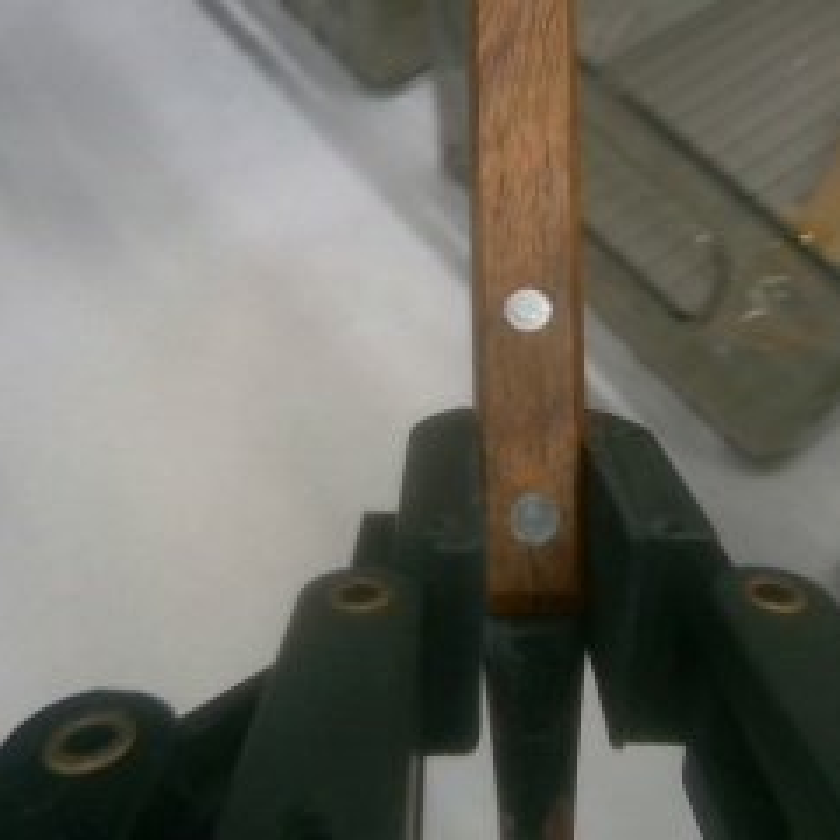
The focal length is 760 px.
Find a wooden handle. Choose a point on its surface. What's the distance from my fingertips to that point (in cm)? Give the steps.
Where the fingertips would meet: at (517, 464), depth ~ 11.2 cm
Wooden handle: at (523, 64), depth ~ 9.3 cm
Forward = object depth - fingertip depth = 9.3 - 11.2 = -1.9 cm
Right of the fingertips ~ -0.1 cm
Down from the fingertips ~ -5.0 cm
Total distance = sqrt(forward**2 + right**2 + down**2) = sqrt((-1.9)**2 + (-0.1)**2 + (-5.0)**2) = 5.3 cm
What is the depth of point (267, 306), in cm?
23.4
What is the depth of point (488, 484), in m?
0.09
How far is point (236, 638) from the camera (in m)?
0.19
